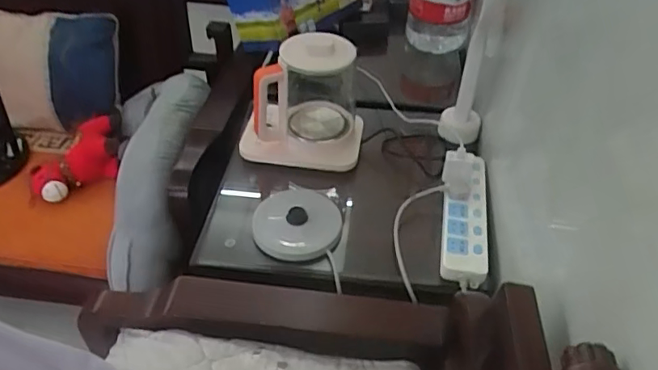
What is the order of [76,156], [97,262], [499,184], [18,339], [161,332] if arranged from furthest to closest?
[76,156] > [97,262] > [499,184] > [161,332] > [18,339]

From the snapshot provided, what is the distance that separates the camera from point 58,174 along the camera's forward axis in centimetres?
126.2

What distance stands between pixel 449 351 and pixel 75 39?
1132 millimetres

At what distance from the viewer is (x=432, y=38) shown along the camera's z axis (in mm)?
1425

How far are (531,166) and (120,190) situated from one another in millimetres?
804

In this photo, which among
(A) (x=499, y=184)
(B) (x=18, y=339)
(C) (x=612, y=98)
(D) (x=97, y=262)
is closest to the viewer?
(B) (x=18, y=339)

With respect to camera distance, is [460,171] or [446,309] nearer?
[446,309]

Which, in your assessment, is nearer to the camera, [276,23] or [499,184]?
[499,184]

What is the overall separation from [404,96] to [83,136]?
82.6cm

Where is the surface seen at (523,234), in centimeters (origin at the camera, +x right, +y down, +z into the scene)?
(35.7, 9.1, 99.6)

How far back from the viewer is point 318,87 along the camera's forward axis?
3.727ft

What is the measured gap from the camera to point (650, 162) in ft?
3.184

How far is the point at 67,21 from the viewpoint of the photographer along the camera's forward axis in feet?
4.232

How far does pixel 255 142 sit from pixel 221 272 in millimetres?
273

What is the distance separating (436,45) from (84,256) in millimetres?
1004

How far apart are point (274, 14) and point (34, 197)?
693 millimetres

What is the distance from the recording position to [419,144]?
111.3cm

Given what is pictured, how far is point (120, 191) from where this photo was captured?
110.1 cm

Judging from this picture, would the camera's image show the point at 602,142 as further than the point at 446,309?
Yes

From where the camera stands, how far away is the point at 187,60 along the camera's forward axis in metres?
1.520

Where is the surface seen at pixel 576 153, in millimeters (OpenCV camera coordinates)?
(454, -58, 994)

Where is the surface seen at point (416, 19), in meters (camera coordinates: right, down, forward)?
(0.219, -0.413, 1.355)

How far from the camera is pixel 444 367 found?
0.757 metres
